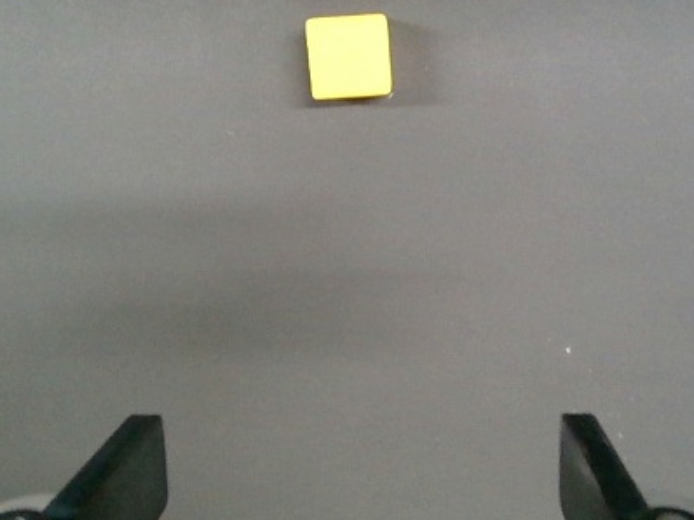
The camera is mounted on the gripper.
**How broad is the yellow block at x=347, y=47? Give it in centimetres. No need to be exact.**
5

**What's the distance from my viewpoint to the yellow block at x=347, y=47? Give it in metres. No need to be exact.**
0.42

